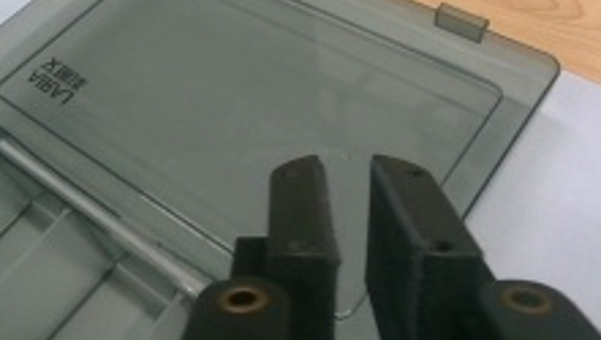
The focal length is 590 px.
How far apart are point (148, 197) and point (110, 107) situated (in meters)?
0.05

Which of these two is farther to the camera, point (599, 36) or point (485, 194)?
point (599, 36)

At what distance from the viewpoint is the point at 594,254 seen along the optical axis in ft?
0.65

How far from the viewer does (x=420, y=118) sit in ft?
0.77

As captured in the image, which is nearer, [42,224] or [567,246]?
[567,246]

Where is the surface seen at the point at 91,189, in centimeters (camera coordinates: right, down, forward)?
(-8.3, 0.8, 23.1)

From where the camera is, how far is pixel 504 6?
0.29 m

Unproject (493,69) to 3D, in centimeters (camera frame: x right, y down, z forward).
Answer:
(7.9, -4.1, 24.3)

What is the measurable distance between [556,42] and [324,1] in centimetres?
10.9

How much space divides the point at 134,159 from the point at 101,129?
0.075ft

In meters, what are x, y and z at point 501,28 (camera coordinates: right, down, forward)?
(0.097, -0.068, 0.287)

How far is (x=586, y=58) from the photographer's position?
26.9cm

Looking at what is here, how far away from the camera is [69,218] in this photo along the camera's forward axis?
7.16 inches

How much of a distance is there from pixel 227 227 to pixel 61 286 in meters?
0.06

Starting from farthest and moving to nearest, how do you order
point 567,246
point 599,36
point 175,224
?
1. point 599,36
2. point 175,224
3. point 567,246

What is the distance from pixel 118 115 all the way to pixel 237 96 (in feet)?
0.17

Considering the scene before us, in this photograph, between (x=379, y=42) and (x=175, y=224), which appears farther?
(x=379, y=42)

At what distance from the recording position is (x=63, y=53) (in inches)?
10.65

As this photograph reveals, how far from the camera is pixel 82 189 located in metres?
0.23

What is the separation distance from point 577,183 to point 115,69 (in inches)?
7.74

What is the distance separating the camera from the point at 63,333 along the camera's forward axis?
200 mm

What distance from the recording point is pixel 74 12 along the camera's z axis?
0.943ft

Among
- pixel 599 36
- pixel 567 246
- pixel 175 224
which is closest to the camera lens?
pixel 567 246
